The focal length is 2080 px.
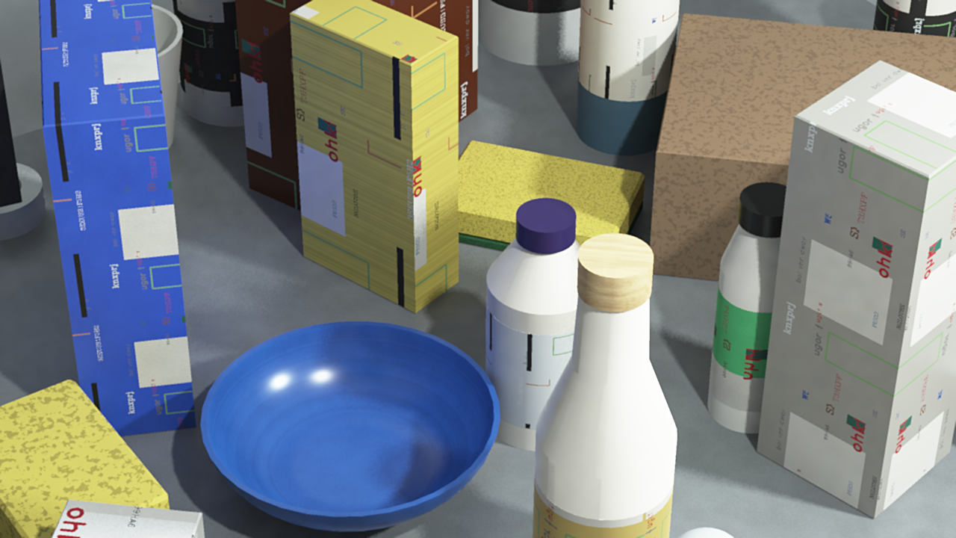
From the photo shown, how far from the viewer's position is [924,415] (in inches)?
40.62

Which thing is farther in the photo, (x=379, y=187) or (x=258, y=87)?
(x=258, y=87)

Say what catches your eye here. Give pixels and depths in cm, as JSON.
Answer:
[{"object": "bottle", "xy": [746, 309], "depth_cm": 104.6}, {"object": "box", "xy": [866, 291], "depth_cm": 97.4}]

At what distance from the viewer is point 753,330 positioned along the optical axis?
105.2cm

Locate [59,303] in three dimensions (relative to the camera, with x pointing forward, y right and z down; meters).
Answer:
(1.180, -0.238, 0.020)

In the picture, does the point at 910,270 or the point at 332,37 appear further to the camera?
the point at 332,37

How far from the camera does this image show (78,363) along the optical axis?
105.5 centimetres

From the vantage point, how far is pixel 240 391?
3.537 feet

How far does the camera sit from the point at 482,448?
41.00 inches

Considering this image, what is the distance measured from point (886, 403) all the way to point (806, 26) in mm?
340

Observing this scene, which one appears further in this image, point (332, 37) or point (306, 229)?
point (306, 229)

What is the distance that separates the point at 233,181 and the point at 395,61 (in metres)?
0.231

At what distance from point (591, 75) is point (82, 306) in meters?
0.389

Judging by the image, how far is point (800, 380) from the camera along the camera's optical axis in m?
1.033

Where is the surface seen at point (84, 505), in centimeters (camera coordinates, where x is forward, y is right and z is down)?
(94.3, -17.8, 10.7)

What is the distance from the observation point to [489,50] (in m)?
1.404

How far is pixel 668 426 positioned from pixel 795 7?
2.131 feet

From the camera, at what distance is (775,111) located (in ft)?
3.892
